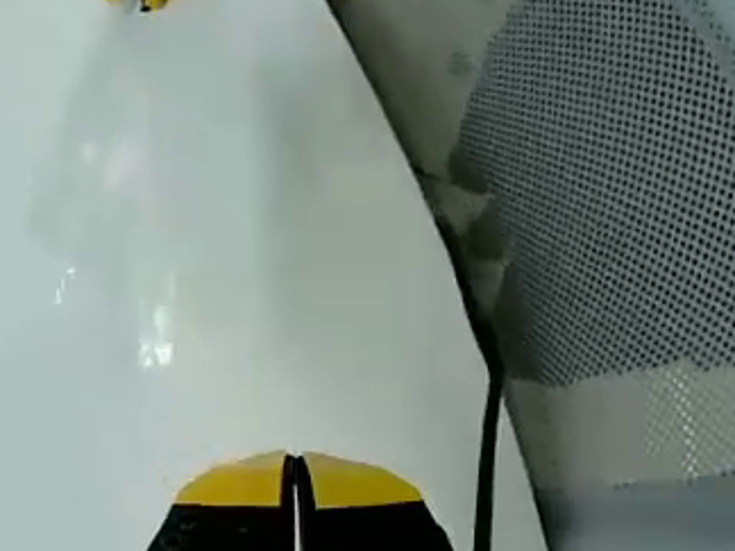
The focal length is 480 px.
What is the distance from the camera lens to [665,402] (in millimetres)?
197

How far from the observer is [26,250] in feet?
0.82

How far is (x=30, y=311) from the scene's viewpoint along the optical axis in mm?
240

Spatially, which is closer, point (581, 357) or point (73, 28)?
point (581, 357)

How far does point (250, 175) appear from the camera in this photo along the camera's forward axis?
263mm

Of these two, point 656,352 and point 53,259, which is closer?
point 656,352

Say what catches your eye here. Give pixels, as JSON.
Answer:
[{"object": "grey mesh chair", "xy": [640, 139]}, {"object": "black cable", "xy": [488, 436]}]

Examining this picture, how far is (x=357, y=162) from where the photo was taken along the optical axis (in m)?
0.27

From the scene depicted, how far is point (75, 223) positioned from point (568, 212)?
0.28 metres

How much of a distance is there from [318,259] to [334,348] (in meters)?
0.05

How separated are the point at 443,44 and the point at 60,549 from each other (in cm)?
38.0

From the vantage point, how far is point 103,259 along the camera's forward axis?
0.25 meters

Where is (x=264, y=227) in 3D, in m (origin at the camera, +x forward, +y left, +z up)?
(0.256, 0.056, 0.026)

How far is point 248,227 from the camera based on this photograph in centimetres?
25.6

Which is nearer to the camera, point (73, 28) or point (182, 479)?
point (182, 479)

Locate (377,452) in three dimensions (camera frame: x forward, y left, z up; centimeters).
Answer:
(23.0, -0.7, -8.8)

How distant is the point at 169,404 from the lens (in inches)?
9.13

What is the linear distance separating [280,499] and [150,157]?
0.792 ft
